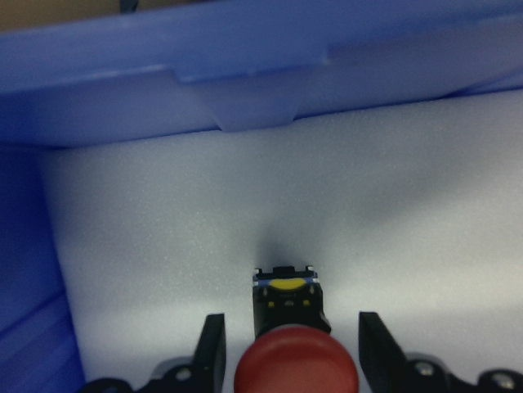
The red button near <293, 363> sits 0.05 meters from the gripper's fingertips.
